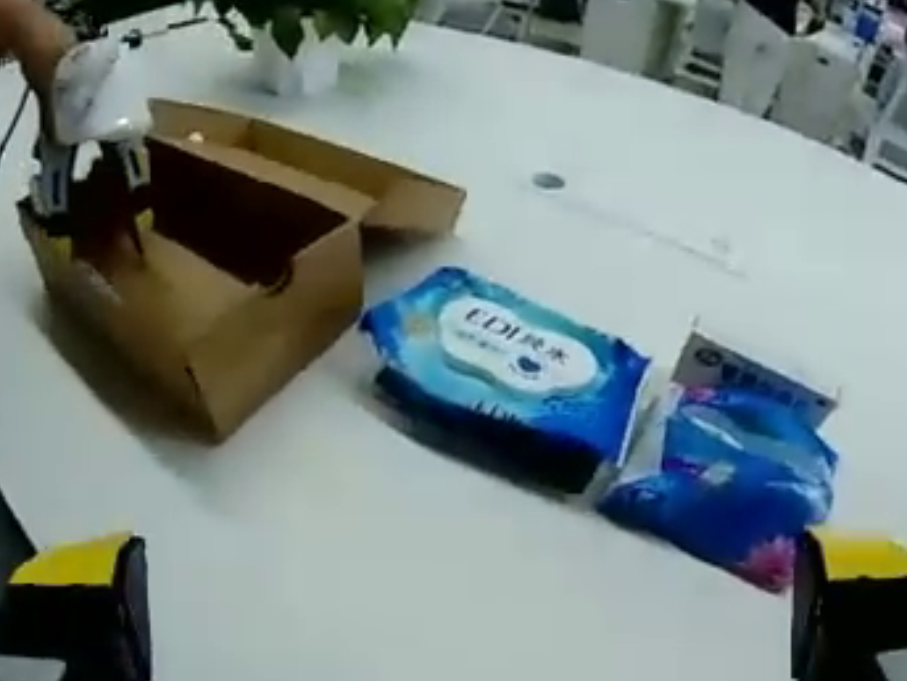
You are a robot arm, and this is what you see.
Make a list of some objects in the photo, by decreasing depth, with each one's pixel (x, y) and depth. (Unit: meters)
white office chair: [818, 93], 2.293 m
white office chair: [755, 64], 2.291 m
brown cardboard box: [249, 267], 0.451 m
small white box: [705, 360], 0.351 m
blue tissue pack: [483, 370], 0.332 m
blue wet wipes pack: [739, 473], 0.267 m

